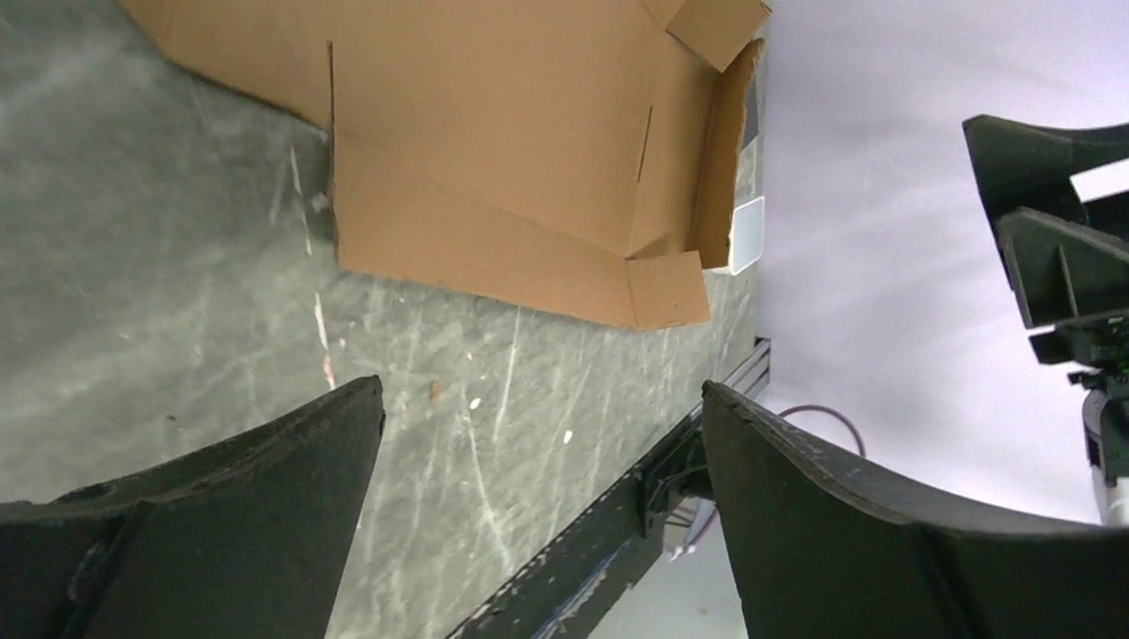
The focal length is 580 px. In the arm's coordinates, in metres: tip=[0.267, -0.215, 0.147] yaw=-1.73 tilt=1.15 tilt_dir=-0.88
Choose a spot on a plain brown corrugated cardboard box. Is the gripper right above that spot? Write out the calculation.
Plain brown corrugated cardboard box: pixel (534, 119)
Spot straight below the gripper: (266, 339)
Error right in the image ≈ 0.161 m
Error up in the image ≈ 0.112 m
Image right, in the arm's axes = (cos(yaw), sin(yaw)) = (cos(-1.73), sin(-1.73)) = (-0.159, -0.987)
Image up, in the arm's axes = (-sin(yaw), cos(yaw)) = (0.987, -0.159)
Move = error right × image right + error up × image up = 0.161 × (-0.159, -0.987) + 0.112 × (0.987, -0.159) = (0.085, -0.177) m
New position = tip + move = (0.267, -0.215) + (0.085, -0.177) = (0.352, -0.392) m
Distance to move = √(0.085² + (-0.177)²) = 0.196 m
Lined up (within 0.02 m)? 0.196 ≥ 0.02, so no
